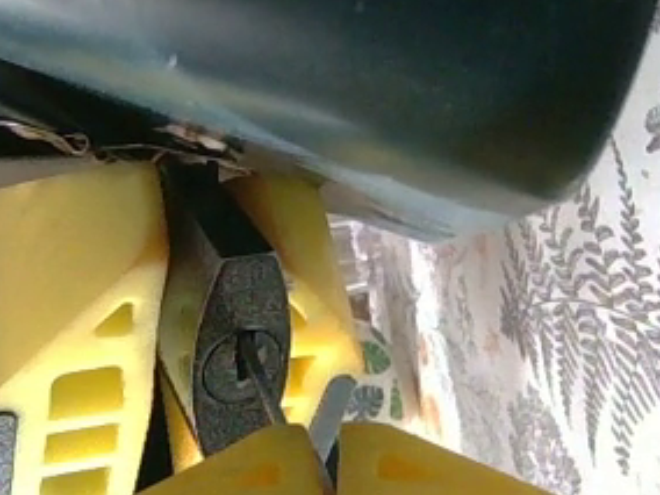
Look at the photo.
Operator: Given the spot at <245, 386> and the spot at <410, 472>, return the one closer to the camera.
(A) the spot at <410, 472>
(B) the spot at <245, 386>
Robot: (A)
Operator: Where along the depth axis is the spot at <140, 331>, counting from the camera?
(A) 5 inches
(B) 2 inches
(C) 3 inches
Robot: (A)
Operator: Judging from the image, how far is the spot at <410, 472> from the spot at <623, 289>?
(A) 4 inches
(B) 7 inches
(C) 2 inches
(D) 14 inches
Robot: (B)
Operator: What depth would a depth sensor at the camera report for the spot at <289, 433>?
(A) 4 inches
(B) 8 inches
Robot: (A)
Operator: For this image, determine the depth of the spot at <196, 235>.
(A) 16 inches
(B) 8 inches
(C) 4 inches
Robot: (C)
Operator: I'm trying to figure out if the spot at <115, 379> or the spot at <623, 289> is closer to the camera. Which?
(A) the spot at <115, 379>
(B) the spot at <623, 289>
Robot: (A)
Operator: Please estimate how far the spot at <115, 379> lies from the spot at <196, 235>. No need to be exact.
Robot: 1 inch.
